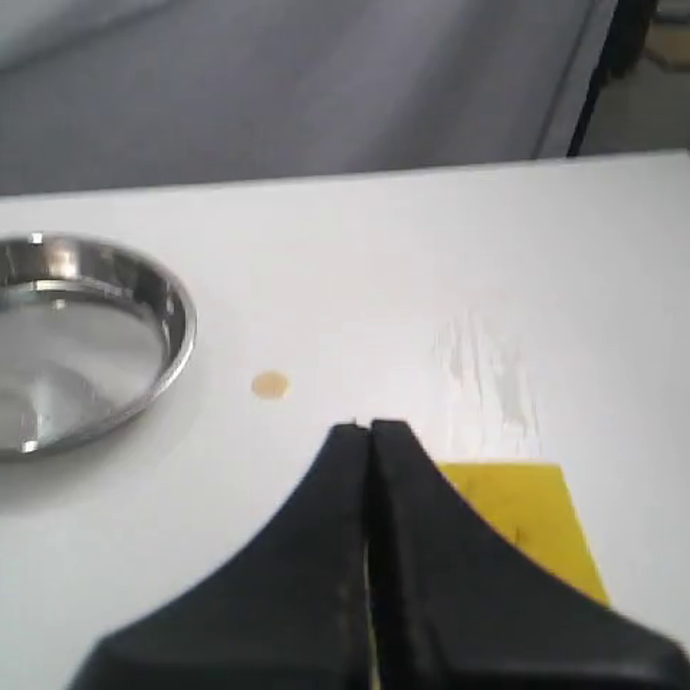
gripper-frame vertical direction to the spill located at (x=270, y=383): Down.
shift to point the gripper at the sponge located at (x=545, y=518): Right by 103 millimetres, down by 182 millimetres.
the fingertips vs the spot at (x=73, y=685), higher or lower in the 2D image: Higher.
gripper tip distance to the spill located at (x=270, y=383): 433 millimetres.
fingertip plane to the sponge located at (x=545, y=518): 240 millimetres.
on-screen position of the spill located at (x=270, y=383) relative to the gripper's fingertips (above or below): Above.
